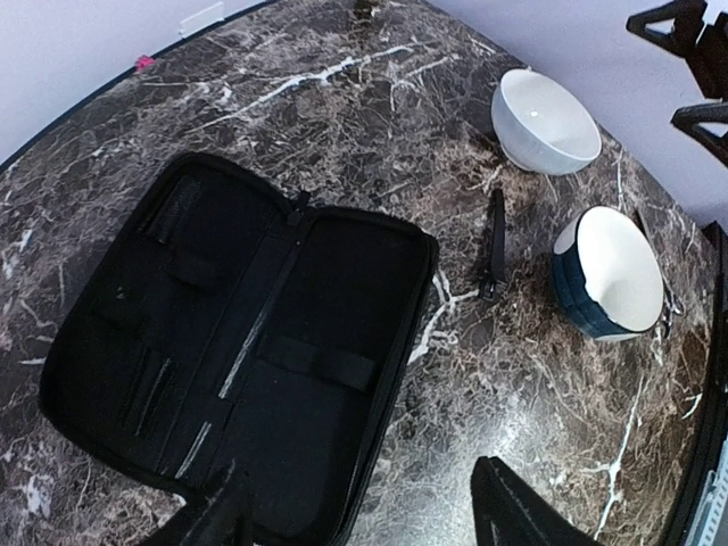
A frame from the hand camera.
Relative to the gripper, is the white bowl at (x=544, y=125) on the right or the left in this photo?
A. left
B. right
B. right
I need the gripper to get away from the white bowl at (x=544, y=125). In the image, should it go down or up?
A. down
B. up
A. down
If the robot picked up the white bowl at (x=544, y=125), which way would it have to carry it in the image to reach the small black clip at (x=494, y=283), down or up?
A. up
B. down
B. down
If the camera stays put, does the small black clip at (x=494, y=283) need to go right or left to end up horizontally centred?
A. left
B. right
A. left
